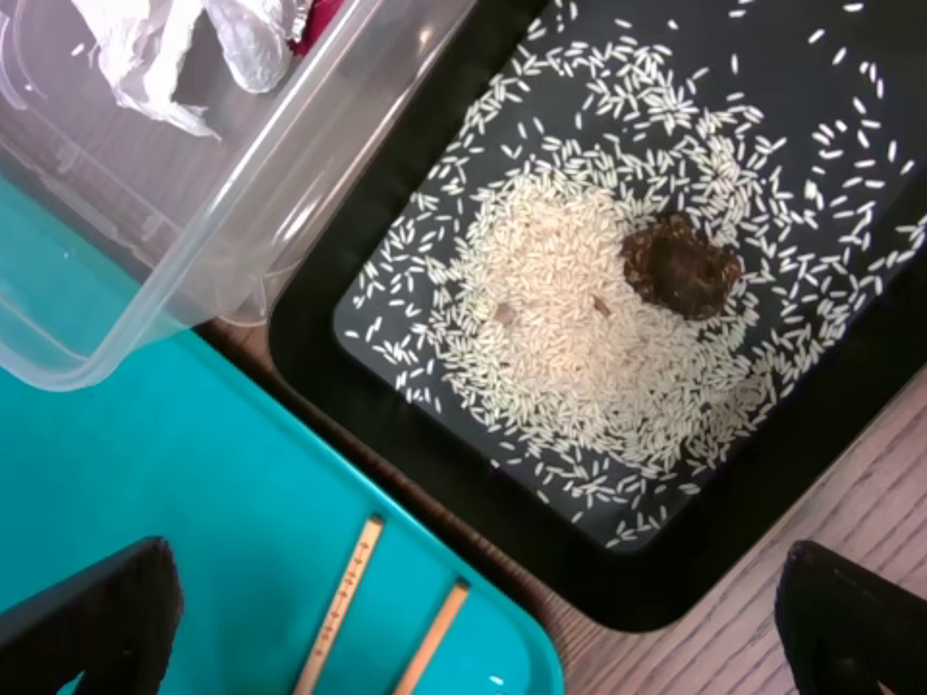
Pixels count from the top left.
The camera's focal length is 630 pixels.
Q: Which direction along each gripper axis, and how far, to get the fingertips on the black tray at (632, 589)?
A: Right 2.5 inches, then down 5.1 inches, then forward 4.8 inches.
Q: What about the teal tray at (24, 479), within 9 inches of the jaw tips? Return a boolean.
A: False
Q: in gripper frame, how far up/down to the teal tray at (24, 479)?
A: Down 4.4 inches.
